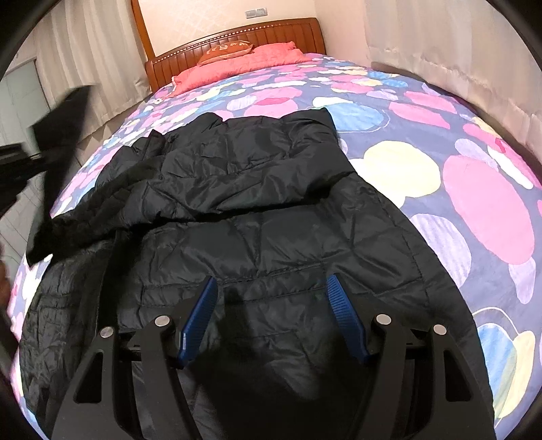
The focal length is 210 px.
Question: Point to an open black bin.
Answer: Not visible.

Question: How far away from the viewer does the spot at pixel (128, 264) sit? In inches, please. Just the number.
Answer: 6.2

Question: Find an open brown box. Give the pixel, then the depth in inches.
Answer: No open brown box visible.

